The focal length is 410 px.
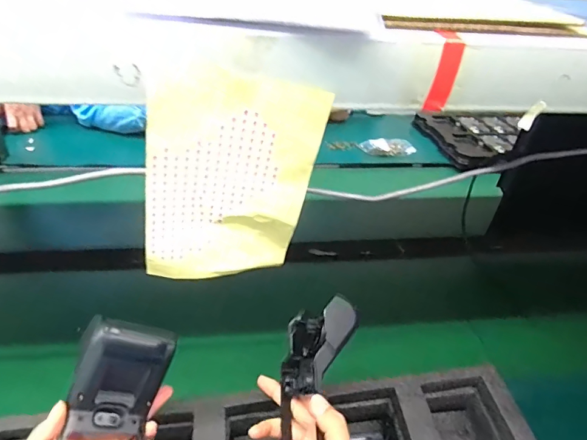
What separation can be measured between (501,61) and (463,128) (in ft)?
3.52

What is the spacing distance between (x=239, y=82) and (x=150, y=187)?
4.06 inches

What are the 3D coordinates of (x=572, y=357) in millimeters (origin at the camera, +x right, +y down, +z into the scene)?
(427, 211, 626)

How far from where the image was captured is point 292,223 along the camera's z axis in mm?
358

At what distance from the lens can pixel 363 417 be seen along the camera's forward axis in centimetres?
50.2

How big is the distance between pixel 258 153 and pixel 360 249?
0.53m

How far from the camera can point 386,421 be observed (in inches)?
19.90

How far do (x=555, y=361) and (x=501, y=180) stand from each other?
1.130 feet

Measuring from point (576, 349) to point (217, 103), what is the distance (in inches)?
25.78

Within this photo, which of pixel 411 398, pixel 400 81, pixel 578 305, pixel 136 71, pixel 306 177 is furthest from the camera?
pixel 578 305

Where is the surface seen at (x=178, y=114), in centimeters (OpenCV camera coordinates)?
(-7.8, -7.2, 28.5)

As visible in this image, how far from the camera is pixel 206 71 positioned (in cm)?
27.1

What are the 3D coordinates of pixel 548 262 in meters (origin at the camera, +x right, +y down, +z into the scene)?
(0.452, 0.075, 0.728)

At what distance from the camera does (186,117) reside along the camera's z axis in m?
0.29

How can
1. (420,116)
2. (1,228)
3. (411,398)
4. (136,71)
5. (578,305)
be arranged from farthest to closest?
(420,116) > (1,228) > (578,305) > (411,398) > (136,71)

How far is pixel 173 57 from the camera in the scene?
264mm

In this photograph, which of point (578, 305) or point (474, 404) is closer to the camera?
point (474, 404)

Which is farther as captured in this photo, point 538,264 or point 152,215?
point 538,264

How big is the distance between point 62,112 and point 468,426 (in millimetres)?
1267

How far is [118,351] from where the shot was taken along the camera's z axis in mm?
356

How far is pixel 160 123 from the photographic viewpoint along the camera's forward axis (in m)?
0.28

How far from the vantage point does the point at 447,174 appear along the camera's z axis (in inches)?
40.84

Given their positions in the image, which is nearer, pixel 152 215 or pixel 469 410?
pixel 152 215
